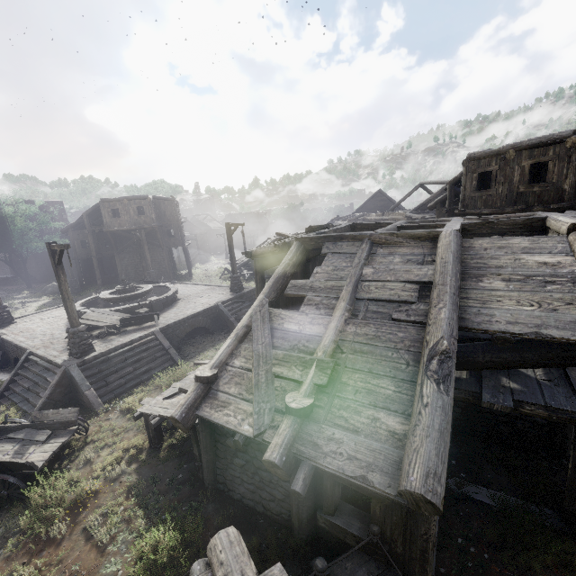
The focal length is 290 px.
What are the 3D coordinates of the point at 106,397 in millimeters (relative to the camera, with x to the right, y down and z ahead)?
(-7133, 4301, 11328)

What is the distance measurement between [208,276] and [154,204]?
9.91 meters

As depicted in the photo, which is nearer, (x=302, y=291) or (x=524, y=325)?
(x=524, y=325)

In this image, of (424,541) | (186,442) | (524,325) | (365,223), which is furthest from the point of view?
(365,223)

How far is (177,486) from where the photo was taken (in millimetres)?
7453

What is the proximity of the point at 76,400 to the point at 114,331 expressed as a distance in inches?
142

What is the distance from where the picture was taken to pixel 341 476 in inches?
173

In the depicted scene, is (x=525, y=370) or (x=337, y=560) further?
(x=525, y=370)

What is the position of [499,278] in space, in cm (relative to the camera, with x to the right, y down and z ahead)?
(447, -20, 607)

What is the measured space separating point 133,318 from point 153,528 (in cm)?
1108

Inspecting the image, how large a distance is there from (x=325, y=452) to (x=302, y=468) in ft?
1.46

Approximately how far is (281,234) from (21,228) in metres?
36.5

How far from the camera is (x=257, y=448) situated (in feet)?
20.4

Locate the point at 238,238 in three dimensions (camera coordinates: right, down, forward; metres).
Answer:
(-12.31, -12.53, 72.25)

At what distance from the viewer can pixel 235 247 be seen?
245 feet

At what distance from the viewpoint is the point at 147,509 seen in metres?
6.97

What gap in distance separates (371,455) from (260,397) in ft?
7.59

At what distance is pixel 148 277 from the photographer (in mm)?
24781

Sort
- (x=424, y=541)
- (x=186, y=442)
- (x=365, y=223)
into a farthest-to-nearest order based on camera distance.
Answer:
(x=365, y=223) → (x=186, y=442) → (x=424, y=541)

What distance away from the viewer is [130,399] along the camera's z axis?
11086 millimetres

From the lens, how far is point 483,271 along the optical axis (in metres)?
6.35

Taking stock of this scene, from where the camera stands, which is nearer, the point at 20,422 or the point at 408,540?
the point at 408,540

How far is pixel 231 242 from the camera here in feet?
64.5
